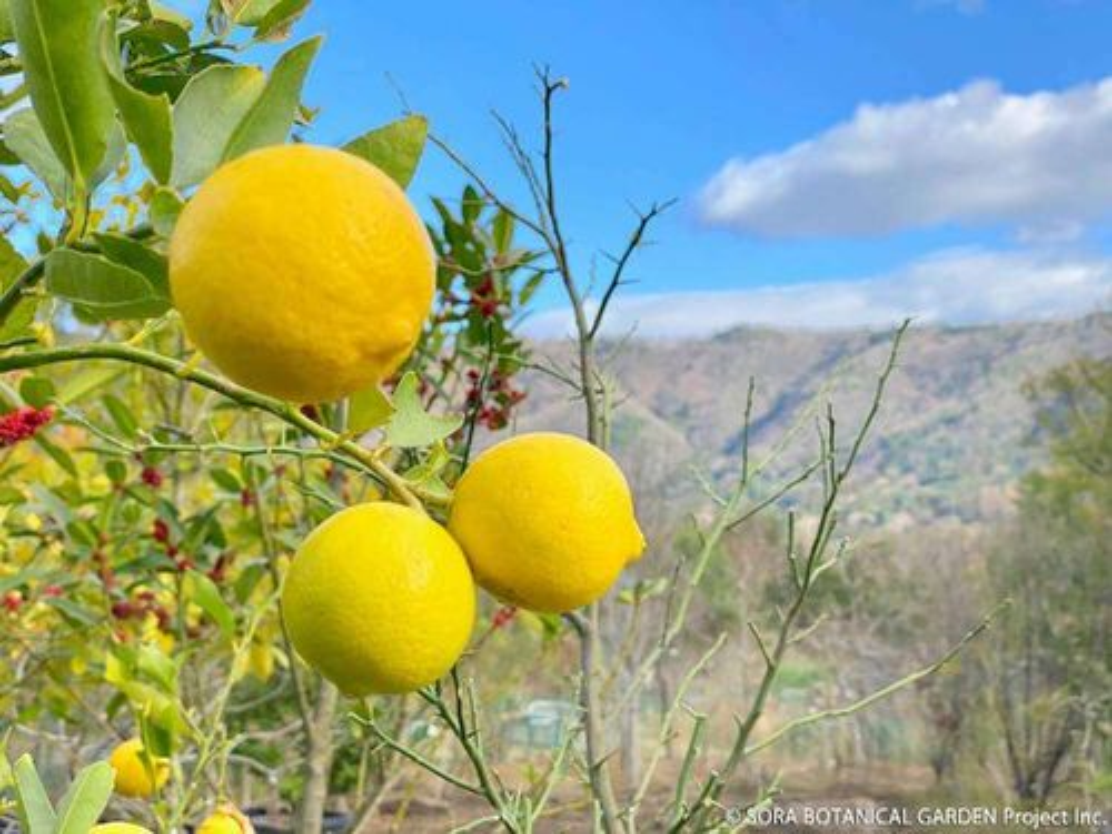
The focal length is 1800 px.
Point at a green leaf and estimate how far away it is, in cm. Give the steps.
Pixel: (139, 110)
Endpoints: (105, 18), (167, 179)
Size in the image = sqrt((167 - 105)**2 + (179 - 18)**2) = 173 px
Real size ~ 4.9 cm
Distance = focal length * real size / size in the image = 1800 * 4.9 / 173 = 51.0 cm
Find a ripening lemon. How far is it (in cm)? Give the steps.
Pixel: (301, 272)
Endpoints: (181, 214), (419, 330)
Size in the image = sqrt((419 - 181)**2 + (330 - 214)**2) = 265 px
Real size ~ 7.4 cm
Distance = focal length * real size / size in the image = 1800 * 7.4 / 265 = 50.3 cm
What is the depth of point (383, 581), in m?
0.585
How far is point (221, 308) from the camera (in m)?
0.496
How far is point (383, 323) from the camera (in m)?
0.518
